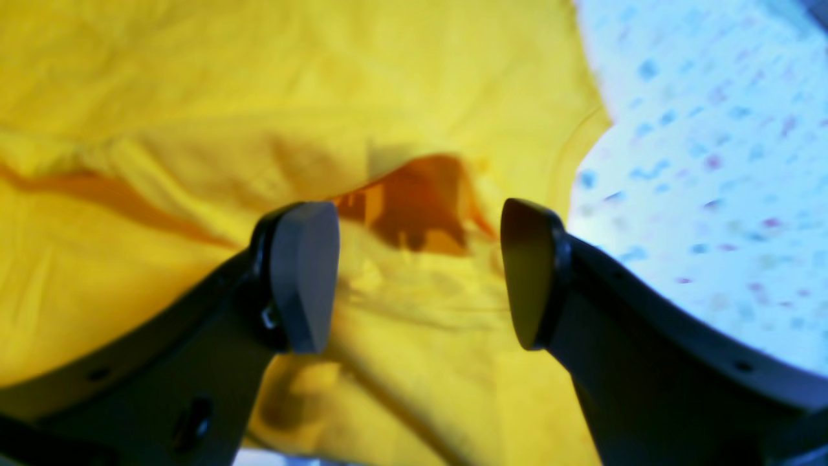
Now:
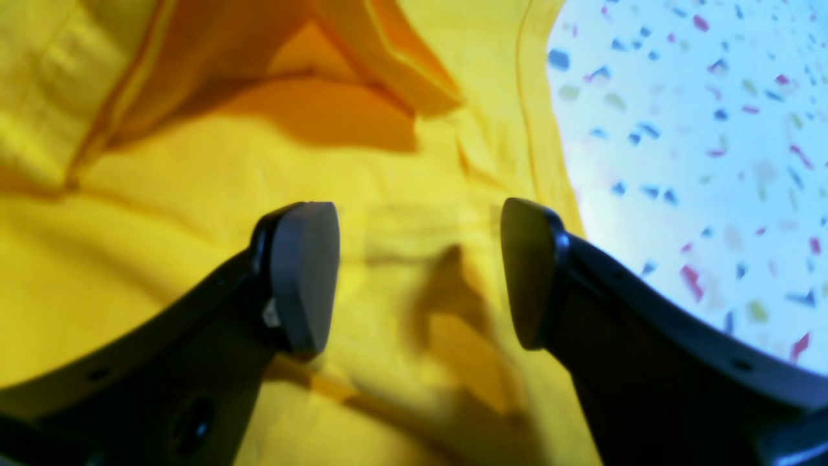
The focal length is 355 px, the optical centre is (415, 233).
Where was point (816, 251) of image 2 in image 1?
hidden
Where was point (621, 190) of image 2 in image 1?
hidden
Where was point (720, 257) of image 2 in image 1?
hidden
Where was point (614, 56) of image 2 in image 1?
[631, 185]
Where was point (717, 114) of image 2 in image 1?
[695, 248]
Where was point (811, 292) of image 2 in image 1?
hidden
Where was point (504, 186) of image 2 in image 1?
hidden
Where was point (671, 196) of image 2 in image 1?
hidden
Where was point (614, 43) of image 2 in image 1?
[635, 173]
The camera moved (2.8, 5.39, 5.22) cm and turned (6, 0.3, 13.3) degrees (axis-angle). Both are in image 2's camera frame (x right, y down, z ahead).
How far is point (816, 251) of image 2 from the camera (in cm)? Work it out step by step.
In image 1: hidden, so can't triangulate
Depth by eye ~ 16.5 cm
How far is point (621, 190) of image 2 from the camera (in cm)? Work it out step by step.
In image 1: hidden, so can't triangulate
Depth by eye ~ 15.6 cm
